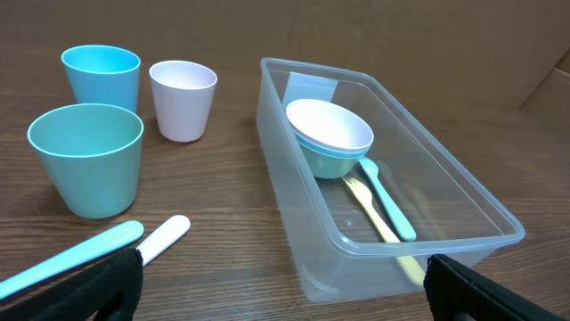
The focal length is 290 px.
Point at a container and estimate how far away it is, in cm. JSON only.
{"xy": [349, 270], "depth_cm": 20.5}
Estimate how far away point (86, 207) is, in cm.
24.4
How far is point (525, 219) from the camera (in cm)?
43.4
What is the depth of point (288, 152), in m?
0.27
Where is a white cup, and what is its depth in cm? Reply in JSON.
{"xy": [183, 79], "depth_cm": 37.1}
